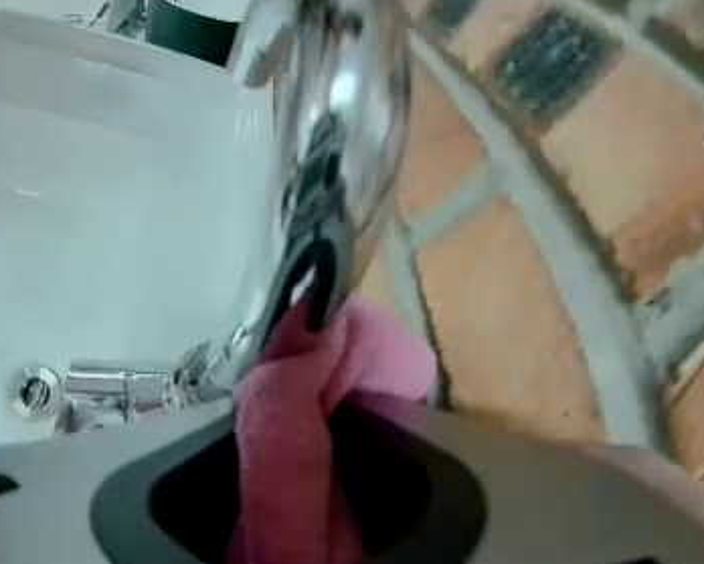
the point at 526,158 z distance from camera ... 10 cm
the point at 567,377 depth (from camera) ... 8 cm
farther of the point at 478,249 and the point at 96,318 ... The point at 96,318
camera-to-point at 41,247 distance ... 20 cm
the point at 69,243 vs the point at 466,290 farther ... The point at 69,243
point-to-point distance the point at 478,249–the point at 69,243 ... 34 cm
